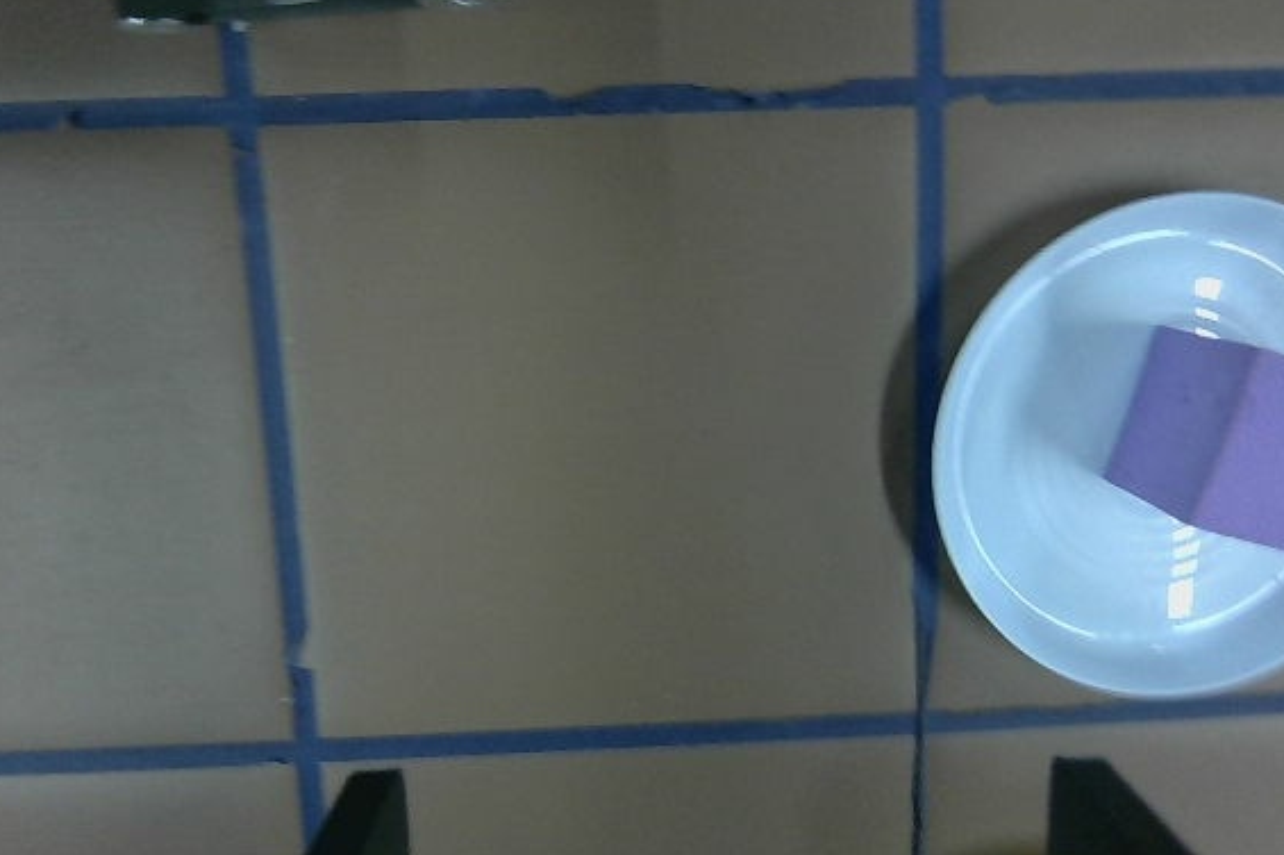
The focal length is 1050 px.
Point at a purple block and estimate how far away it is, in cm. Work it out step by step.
Location: (1241, 442)
Endpoints: (1226, 534), (1277, 353)
Apparent size = sqrt((1277 - 1226)**2 + (534 - 353)**2) = 188 px
True size ~ 6.1 cm
Depth = focal length * true size / apparent size = 1050 * 6.1 / 188 = 34.1 cm
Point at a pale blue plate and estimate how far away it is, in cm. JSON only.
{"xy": [1003, 546], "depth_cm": 40.4}
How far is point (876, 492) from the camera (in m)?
0.403
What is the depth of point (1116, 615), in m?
0.412
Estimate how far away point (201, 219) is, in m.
0.372
